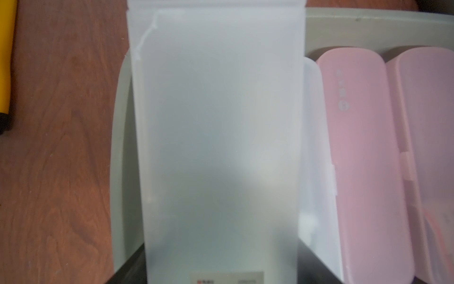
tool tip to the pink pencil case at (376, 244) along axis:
3.0 cm.
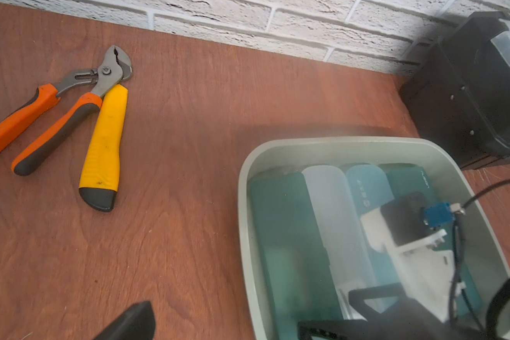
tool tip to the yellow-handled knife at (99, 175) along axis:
17.7 cm.
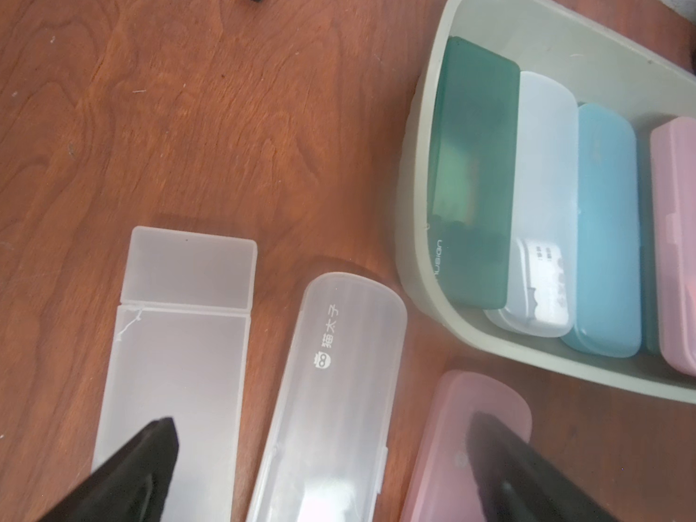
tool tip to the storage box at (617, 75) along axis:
25.0 cm.
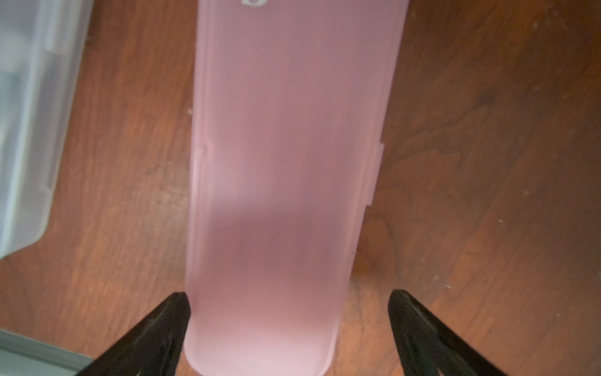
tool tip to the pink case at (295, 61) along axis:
4.3 cm.
